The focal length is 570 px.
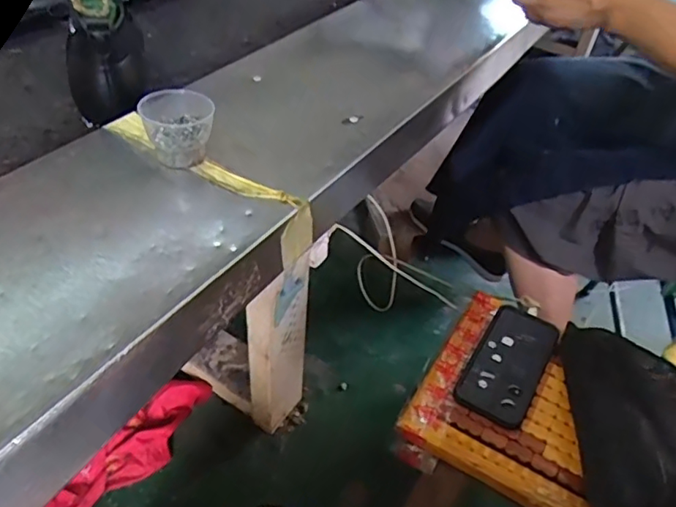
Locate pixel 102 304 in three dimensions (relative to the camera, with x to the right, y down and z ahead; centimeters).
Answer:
(-16.5, 3.6, 39.9)

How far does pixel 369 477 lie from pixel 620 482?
0.708 metres

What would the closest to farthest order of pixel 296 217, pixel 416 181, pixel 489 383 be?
pixel 296 217 < pixel 489 383 < pixel 416 181

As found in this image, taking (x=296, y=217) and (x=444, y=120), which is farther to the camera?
(x=444, y=120)

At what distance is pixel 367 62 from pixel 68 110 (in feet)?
1.721

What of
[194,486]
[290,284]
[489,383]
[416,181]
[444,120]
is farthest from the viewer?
[416,181]

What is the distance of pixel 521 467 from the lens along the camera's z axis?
59.4cm

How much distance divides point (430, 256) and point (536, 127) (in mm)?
538

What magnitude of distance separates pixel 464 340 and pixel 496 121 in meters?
0.444

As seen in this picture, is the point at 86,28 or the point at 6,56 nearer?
the point at 86,28

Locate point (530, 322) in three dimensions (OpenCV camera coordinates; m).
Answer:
(0.245, 0.088, 0.722)

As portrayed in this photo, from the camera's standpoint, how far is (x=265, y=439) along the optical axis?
1.123 meters

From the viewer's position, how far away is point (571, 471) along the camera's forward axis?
1.951ft

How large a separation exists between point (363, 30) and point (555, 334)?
566 mm

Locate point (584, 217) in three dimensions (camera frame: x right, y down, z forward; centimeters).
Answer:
(38.1, -5.5, 88.1)

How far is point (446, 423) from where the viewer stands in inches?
24.53

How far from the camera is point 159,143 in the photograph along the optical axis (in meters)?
0.496

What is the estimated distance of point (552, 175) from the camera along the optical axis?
0.915 meters

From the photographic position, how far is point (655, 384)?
2.156ft

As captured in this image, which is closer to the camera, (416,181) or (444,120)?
(444,120)

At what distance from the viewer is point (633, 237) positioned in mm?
871

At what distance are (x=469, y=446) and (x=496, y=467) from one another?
0.109 feet

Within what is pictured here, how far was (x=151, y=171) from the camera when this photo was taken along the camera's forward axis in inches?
19.92
